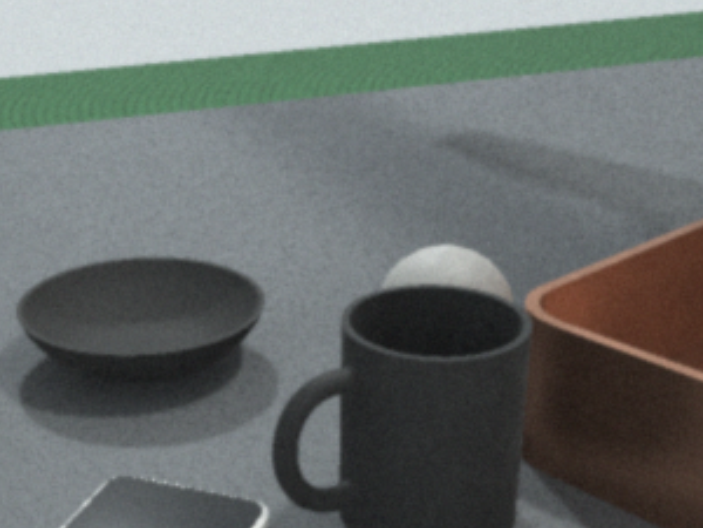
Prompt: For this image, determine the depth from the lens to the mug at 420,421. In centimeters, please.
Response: 48.3

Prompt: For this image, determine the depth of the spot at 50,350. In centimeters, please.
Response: 61.6

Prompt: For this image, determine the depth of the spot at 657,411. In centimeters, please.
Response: 51.8

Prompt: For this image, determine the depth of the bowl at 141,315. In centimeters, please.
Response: 70.4

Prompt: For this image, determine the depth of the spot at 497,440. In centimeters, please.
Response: 49.5

